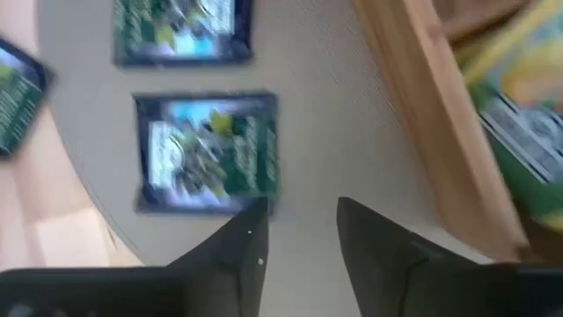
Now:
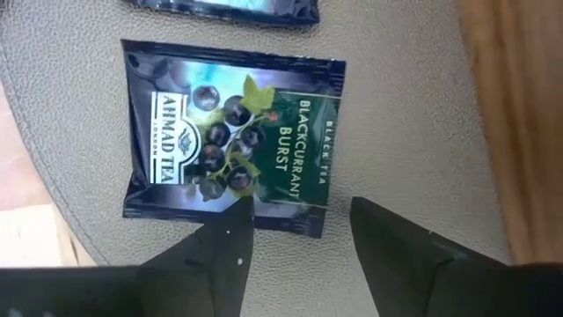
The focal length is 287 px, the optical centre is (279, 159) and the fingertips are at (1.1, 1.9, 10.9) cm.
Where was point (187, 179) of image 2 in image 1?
[177, 182]
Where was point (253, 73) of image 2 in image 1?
[215, 105]
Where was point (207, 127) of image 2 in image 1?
[187, 144]
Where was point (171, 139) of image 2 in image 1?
[164, 154]
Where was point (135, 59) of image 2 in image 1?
[140, 103]
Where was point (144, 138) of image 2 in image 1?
[145, 156]
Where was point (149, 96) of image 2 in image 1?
[150, 127]
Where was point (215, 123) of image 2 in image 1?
[192, 141]
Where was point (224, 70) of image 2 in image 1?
[196, 105]
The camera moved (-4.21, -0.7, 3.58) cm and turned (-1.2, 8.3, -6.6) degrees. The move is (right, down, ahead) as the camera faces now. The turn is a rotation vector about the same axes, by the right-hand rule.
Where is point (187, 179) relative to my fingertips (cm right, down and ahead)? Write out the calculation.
In image 1: (177, 182)
Lens distortion: small
Without the rotation = (177, 182) rotated by (1.2, -8.3, 6.6) degrees = (126, 162)
Shift in x = 126 − 187 = -61 px
Pixels from centre = 126 − 279 = -153 px
Depth = (focal length × move right − pixels from centre × move ahead) / shift = (287 × (-4.21) − (-153) × 3.58) / (-61) = (-1208.27 − (-547.74)) / (-61) = -660.53 / (-61) = 10.8 cm
Right of the camera = (x − centre x) × depth / focal length = (187 − 279) × 10.8 / 287 = -3.5 cm
Down from the camera = (y − centre y) × depth / focal length = (179 − 159) × 10.8 / 287 = 0.8 cm
From the fingertips = (right, down, depth) − fingertips = (-3.5, 0.8, 10.8) − (1.1, 1.9, 10.9) = (-4.6, -1.1, -0.1) cm
Is that point where the fingertips would close? maybe
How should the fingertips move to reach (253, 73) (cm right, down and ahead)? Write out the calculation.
In image 1: (215, 105)
Lens distortion: small
Without the rotation = (215, 105) rotated by (1.2, -8.3, 6.6) degrees = (177, 86)
Shift in x = 177 − 253 = -76 px
Pixels from centre = 177 − 279 = -102 px
Depth = (focal length × move right − pixels from centre × move ahead) / shift = (287 × (-4.21) − (-102) × 3.58) / (-76) = (-1208.27 − (-365.16)) / (-76) = -843.11 / (-76) = 11.1 cm
Right of the camera = (x − centre x) × depth / focal length = (253 − 279) × 11.1 / 287 = -1.0 cm
Down from the camera = (y − centre y) × depth / focal length = (73 − 159) × 11.1 / 287 = -3.3 cm
From the fingertips = (right, down, depth) − fingertips = (-1.0, -3.3, 11.1) − (1.1, 1.9, 10.9) = (-2.1, -5.2, 0.2) cm
Is that point where the fingertips would close? no
